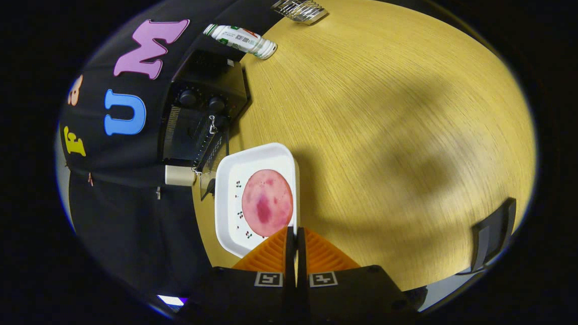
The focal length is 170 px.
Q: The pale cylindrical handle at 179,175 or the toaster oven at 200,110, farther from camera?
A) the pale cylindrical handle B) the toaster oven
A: A
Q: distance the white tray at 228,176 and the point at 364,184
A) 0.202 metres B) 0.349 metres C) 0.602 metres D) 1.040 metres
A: A
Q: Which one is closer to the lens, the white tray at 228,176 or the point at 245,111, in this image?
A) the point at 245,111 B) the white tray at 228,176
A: B
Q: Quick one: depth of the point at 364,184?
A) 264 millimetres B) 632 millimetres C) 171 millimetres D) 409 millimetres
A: C
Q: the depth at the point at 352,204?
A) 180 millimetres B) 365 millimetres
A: A
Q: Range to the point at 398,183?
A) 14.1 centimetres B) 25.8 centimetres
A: A
